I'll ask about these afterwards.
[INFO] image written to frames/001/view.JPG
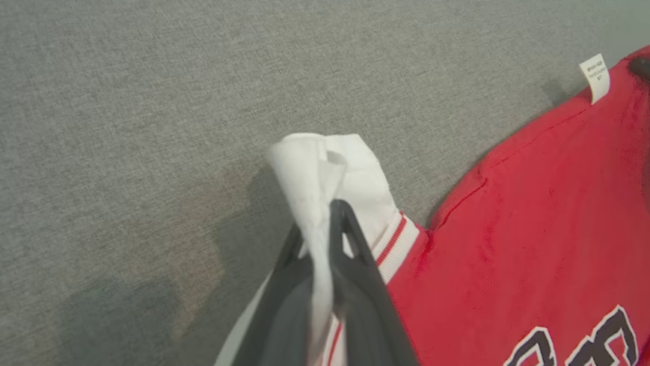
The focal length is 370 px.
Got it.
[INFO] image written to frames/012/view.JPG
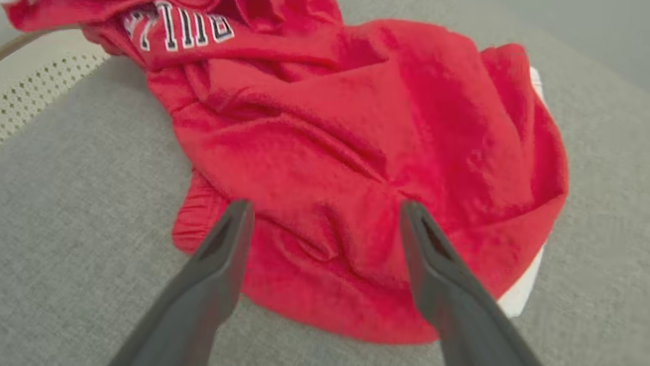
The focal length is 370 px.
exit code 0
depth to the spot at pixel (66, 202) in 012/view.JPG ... 16.5 centimeters
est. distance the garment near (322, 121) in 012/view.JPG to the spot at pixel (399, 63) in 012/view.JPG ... 5.8 centimeters
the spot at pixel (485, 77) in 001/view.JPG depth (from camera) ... 26.5 centimeters
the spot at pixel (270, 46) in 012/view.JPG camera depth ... 17.9 centimeters
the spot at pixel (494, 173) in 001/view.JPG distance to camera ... 22.7 centimeters
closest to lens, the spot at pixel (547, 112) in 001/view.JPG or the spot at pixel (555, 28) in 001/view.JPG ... The spot at pixel (547, 112) in 001/view.JPG
